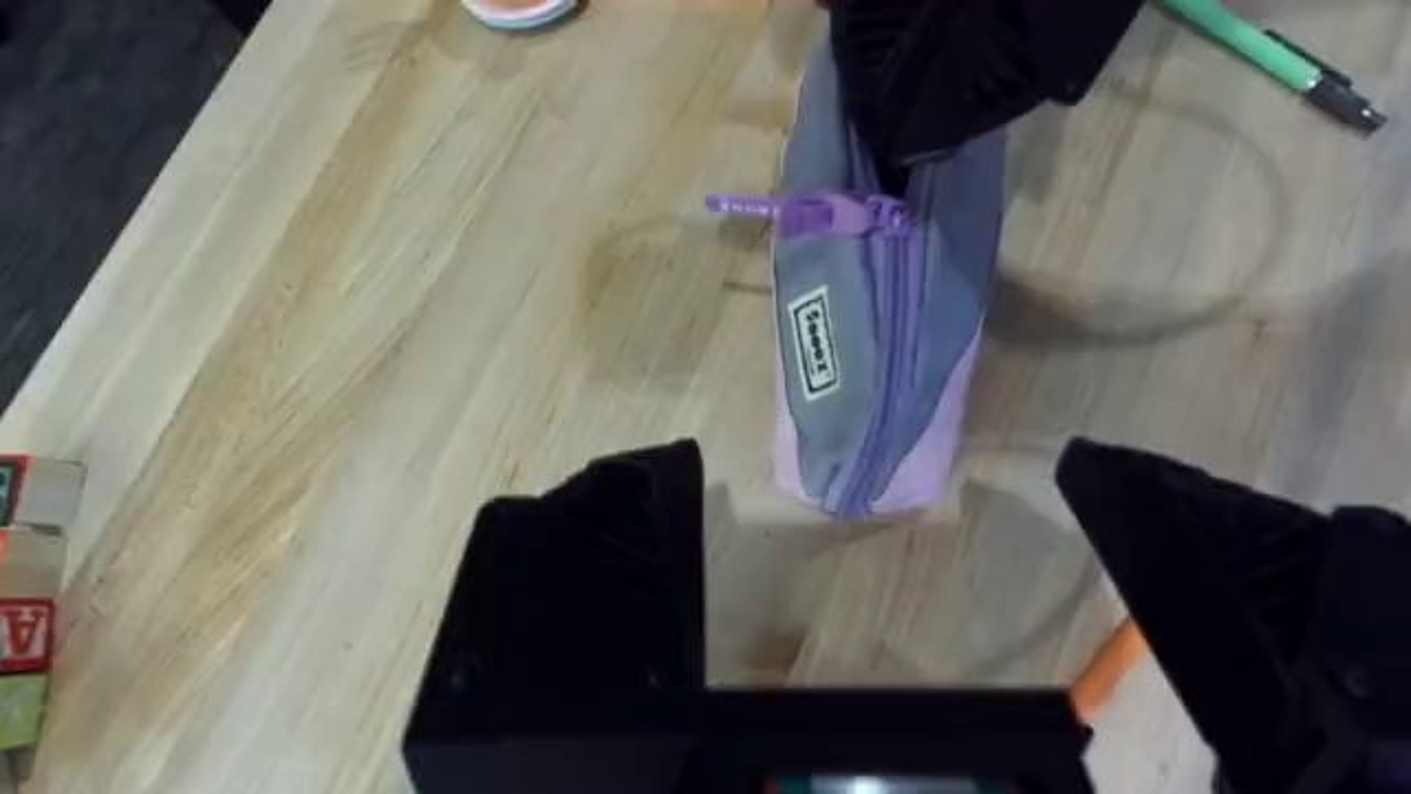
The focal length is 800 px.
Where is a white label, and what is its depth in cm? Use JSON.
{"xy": [810, 316], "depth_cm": 29.4}
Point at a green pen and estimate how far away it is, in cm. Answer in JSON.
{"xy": [1326, 87], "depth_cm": 34.8}
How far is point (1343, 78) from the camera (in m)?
0.347
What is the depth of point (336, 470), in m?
0.373
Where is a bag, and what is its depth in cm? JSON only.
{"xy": [885, 261], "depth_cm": 26.6}
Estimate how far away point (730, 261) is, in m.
0.373
